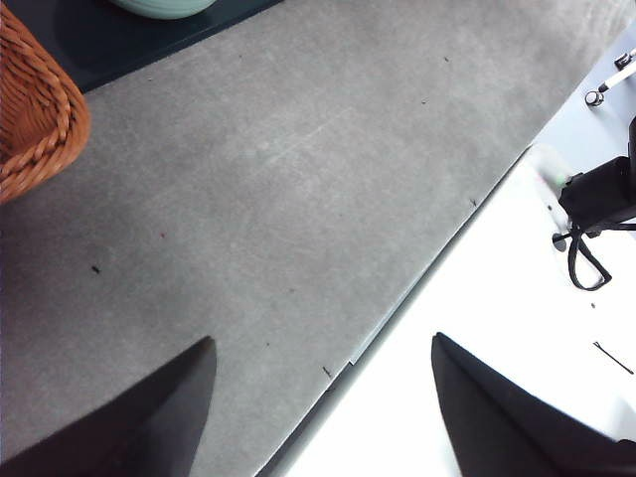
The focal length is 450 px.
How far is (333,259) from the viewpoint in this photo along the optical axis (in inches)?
13.26

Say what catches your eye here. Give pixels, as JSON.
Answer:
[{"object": "plate", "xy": [165, 6]}]

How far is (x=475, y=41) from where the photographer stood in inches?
19.99

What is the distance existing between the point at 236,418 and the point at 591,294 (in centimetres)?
37.7

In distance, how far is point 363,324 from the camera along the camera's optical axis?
331 millimetres

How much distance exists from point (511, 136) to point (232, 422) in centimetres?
39.6

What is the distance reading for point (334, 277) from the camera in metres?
0.333

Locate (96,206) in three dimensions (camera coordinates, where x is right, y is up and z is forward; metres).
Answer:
(-0.138, 0.020, 0.274)

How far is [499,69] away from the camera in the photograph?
51.2 cm

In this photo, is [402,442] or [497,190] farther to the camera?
[497,190]

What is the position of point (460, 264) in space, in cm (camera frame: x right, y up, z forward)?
(11.7, -2.2, 39.2)

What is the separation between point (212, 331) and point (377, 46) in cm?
31.0

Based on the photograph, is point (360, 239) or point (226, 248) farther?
point (360, 239)

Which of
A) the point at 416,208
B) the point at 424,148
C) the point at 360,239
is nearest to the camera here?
the point at 360,239

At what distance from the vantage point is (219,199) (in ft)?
1.021

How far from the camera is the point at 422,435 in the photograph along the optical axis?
1.061 feet

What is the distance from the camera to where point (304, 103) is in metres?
0.371

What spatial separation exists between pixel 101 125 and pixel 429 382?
11.41 inches
